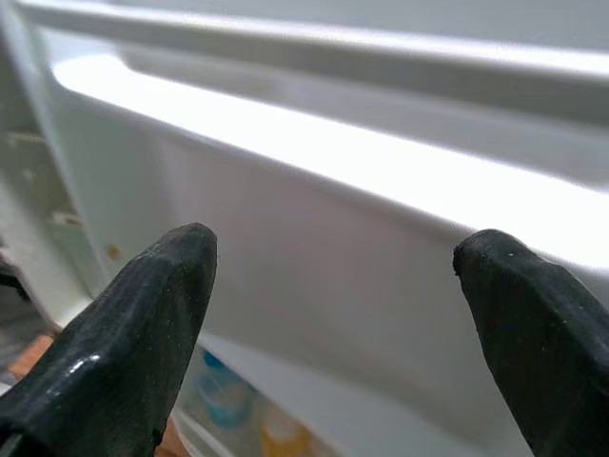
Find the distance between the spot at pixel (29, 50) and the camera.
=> 236 millimetres
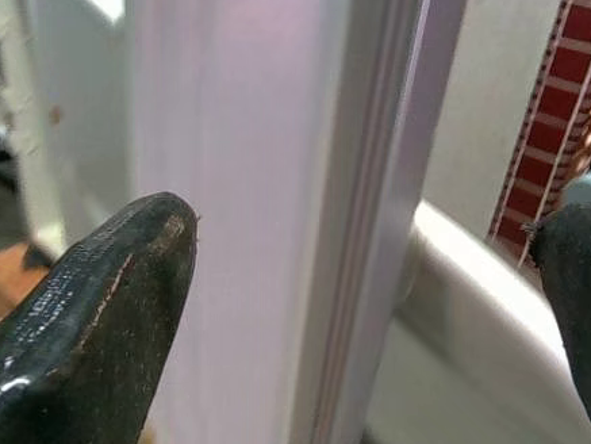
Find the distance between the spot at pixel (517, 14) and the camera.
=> 710 millimetres
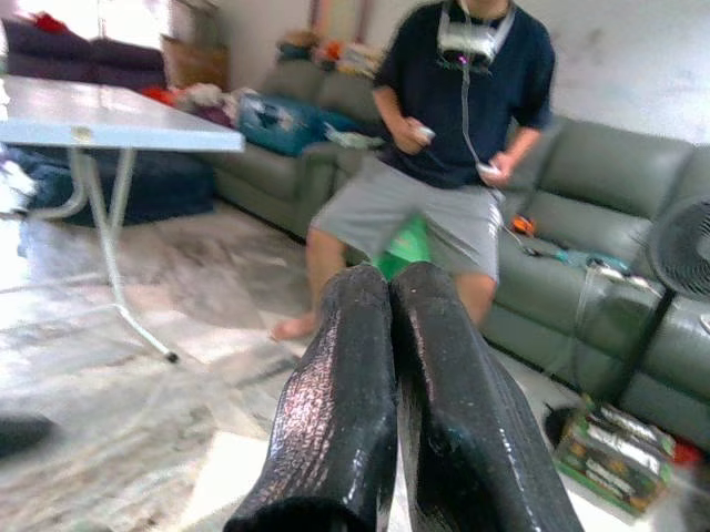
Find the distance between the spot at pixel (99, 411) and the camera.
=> 1111 millimetres
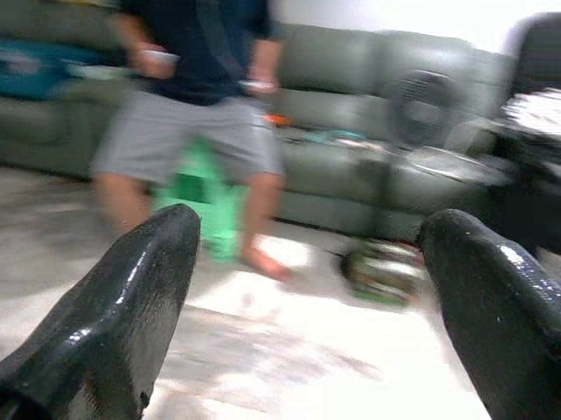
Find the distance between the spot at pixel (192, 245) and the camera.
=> 100 millimetres
